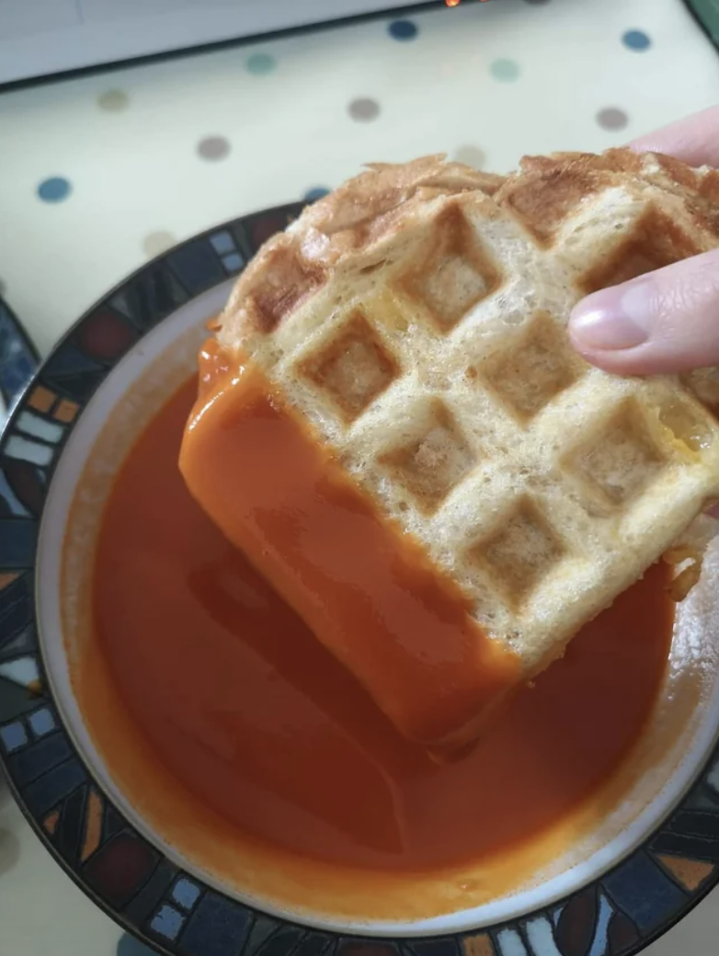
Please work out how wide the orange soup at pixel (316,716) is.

12.8 centimeters

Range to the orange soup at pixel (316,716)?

31.7 centimeters

